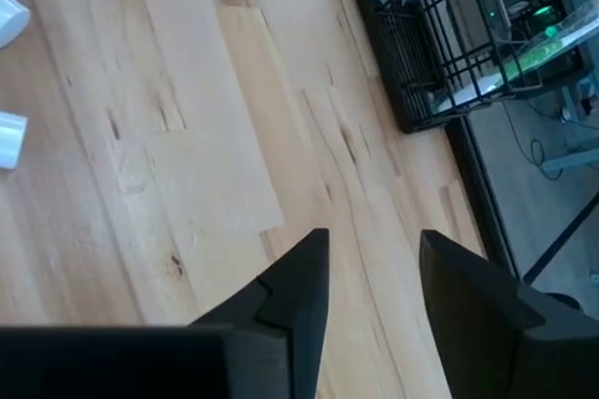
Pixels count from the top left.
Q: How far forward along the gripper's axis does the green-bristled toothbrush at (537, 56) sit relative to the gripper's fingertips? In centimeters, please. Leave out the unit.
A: 24.7
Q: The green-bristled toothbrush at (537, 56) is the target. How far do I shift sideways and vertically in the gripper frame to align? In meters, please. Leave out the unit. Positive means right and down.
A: [+0.152, -0.032]
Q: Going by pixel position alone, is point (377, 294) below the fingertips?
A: yes
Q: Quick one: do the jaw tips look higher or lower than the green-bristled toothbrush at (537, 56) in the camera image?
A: lower
